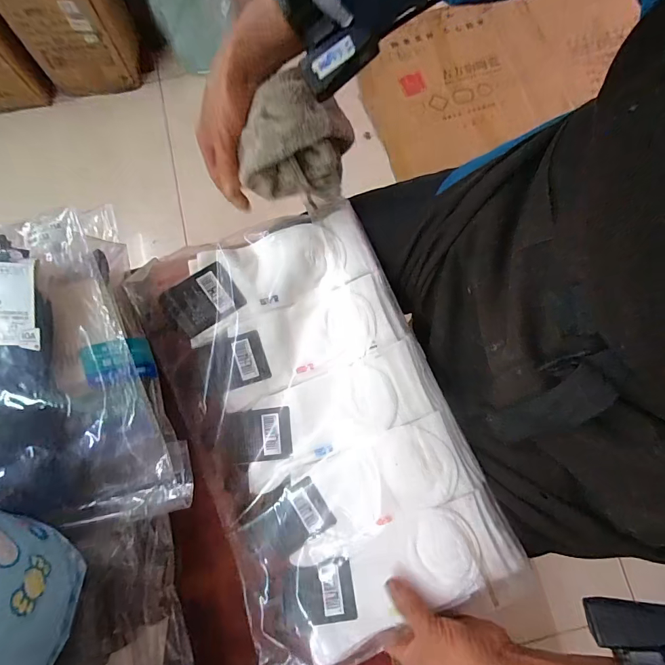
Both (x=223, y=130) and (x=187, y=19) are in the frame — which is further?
(x=187, y=19)

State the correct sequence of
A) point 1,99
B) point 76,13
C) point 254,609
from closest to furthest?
point 254,609 < point 76,13 < point 1,99

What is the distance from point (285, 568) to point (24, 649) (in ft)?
0.662

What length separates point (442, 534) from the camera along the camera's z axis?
349 mm

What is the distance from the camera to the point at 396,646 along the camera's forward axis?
12.87 inches

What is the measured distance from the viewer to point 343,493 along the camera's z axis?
14.87 inches

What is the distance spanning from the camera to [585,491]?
0.311 meters

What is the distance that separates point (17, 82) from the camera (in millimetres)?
1206

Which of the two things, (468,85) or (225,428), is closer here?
(225,428)

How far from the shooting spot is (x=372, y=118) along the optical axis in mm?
1134

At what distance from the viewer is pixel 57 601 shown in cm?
28.1

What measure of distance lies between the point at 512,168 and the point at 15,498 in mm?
526

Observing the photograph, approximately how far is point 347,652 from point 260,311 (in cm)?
34.3

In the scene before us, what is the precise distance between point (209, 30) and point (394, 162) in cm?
60.1

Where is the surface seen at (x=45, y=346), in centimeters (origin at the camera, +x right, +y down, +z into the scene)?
(-24.9, 1.4, 35.5)

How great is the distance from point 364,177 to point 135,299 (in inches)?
36.10

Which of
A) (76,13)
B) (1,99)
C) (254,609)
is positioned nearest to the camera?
(254,609)

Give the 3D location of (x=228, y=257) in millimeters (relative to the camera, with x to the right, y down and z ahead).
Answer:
(-112, -80, 444)

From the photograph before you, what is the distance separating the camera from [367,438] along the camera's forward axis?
0.392m

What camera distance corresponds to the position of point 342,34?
1.184 feet

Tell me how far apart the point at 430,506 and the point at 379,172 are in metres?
1.030

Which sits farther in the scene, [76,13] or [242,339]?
[76,13]

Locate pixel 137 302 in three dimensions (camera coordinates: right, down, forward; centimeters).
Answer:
(-19.3, -2.7, 40.6)
